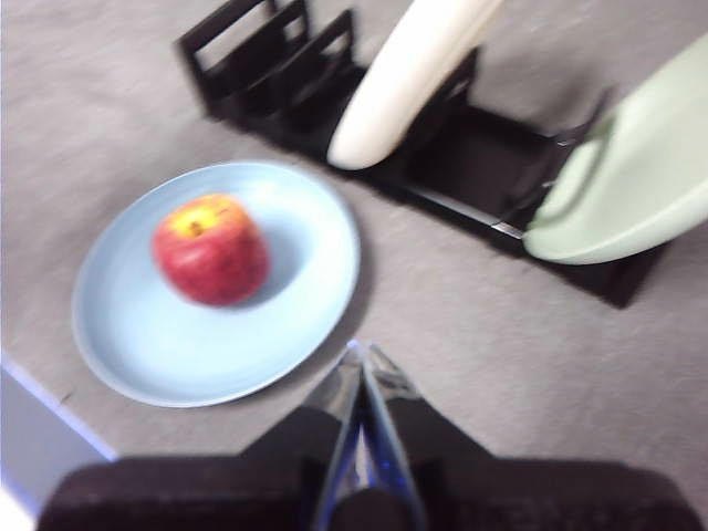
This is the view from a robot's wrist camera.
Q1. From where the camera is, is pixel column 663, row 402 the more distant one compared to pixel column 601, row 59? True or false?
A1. False.

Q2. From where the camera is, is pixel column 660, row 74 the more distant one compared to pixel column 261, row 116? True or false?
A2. False.

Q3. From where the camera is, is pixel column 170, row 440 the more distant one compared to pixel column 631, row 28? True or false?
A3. False.

